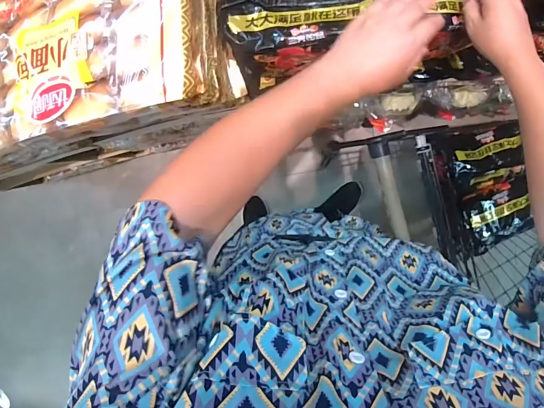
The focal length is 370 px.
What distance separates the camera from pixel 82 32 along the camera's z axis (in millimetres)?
308

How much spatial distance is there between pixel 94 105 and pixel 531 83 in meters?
0.46

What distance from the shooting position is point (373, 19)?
356 millimetres

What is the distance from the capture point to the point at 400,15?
34.8cm

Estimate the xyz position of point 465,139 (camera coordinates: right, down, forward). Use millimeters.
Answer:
(423, -145, 735)

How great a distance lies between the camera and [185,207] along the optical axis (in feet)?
1.03

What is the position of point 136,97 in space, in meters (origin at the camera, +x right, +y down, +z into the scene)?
(-0.135, -0.098, 0.330)

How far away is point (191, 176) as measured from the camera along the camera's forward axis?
0.31 m

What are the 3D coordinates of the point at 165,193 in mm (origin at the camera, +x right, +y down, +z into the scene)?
(-94, -9, 313)

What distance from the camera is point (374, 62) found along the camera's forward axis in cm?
34.2

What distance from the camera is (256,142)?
327mm

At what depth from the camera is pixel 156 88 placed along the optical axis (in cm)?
32.3

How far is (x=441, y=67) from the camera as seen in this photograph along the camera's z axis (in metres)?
0.53
